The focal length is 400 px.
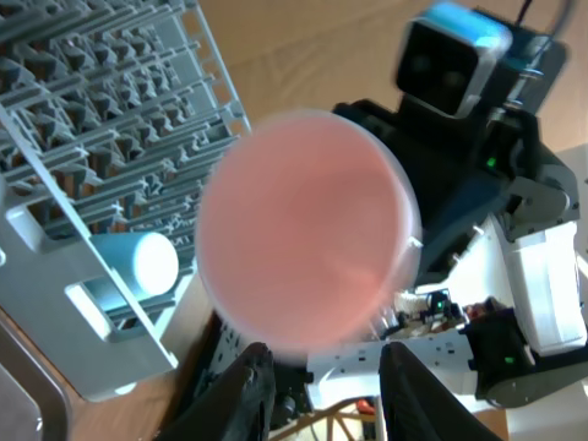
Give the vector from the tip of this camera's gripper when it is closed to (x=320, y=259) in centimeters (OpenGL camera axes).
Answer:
(0.2, 2.3, -2.0)

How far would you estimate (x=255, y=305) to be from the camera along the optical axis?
11.7cm

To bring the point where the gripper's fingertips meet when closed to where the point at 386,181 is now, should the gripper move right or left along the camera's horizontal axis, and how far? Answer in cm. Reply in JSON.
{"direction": "right", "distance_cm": 2.0}

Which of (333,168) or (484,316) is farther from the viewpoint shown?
(484,316)

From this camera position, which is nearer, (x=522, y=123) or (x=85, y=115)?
(x=522, y=123)

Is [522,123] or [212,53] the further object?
[212,53]

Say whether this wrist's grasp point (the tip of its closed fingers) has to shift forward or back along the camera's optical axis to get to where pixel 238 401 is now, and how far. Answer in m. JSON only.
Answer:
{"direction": "back", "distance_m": 0.029}

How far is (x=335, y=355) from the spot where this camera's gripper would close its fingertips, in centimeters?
40.5

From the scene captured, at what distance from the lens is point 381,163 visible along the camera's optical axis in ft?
0.357

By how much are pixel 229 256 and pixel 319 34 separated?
2.721 feet

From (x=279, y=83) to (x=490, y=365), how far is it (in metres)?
0.704

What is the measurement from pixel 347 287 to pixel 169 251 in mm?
304

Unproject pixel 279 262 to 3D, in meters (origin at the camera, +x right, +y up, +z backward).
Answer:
(-0.004, -0.012, -0.117)

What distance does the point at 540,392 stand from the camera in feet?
1.350

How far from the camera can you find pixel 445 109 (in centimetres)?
19.9

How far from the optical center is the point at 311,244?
0.115 metres

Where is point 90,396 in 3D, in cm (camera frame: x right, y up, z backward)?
(-18.9, -16.4, -38.1)

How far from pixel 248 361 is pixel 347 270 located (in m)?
0.043

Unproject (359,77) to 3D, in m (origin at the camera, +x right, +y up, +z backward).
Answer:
(0.144, 0.312, -0.863)

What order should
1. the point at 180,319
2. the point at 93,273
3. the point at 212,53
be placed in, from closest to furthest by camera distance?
1. the point at 93,273
2. the point at 180,319
3. the point at 212,53

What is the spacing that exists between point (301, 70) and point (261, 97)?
10.9cm

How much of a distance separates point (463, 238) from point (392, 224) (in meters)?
0.099

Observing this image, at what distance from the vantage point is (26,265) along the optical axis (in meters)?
0.314

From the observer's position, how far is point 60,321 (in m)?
0.339

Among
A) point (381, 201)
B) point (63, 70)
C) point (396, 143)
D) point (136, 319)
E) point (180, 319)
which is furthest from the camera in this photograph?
point (180, 319)

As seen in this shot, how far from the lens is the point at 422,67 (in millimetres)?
191

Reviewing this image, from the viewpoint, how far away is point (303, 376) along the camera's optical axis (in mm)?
466
